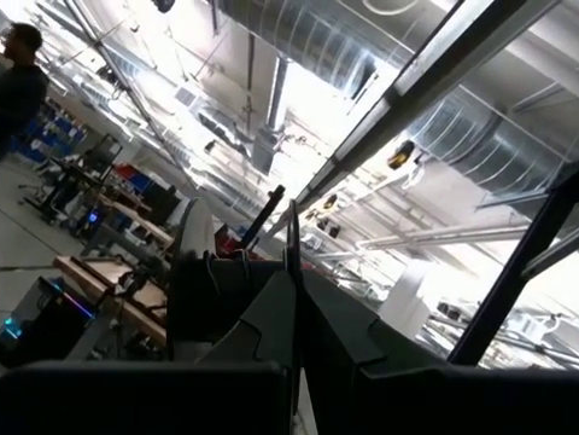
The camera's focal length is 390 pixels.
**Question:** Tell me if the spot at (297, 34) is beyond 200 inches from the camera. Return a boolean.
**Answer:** False

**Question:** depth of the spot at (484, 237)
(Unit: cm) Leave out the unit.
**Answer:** 374.1

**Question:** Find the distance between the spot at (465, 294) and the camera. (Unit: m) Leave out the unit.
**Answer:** 5.251

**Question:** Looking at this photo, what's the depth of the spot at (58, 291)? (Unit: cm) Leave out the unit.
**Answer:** 219.1

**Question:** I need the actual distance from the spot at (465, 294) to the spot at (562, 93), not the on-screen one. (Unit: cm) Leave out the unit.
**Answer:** 344.8

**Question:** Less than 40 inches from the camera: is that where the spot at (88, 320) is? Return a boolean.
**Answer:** False

